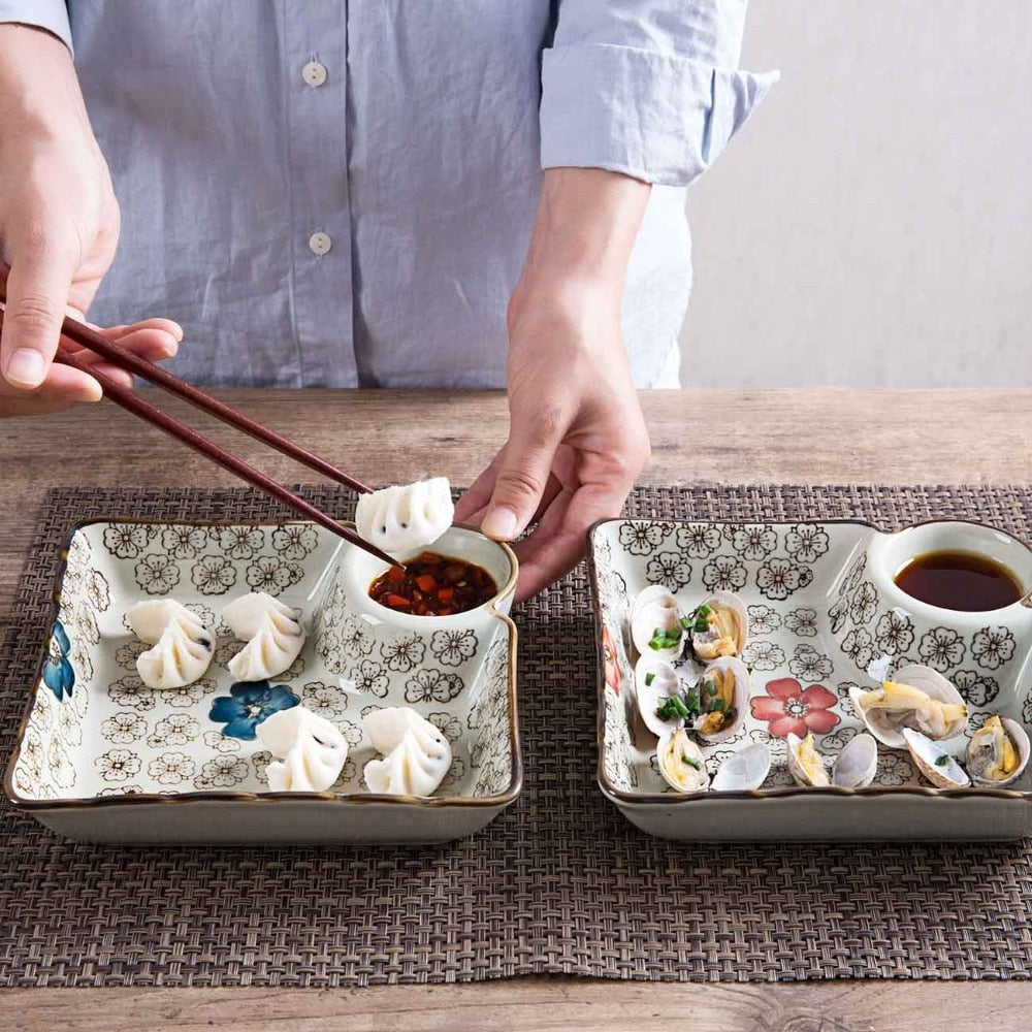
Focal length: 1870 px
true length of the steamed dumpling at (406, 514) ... 43 mm.
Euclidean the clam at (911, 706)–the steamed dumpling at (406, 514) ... 231 mm.
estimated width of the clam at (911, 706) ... 48 mm.
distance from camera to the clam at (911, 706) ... 788 mm.
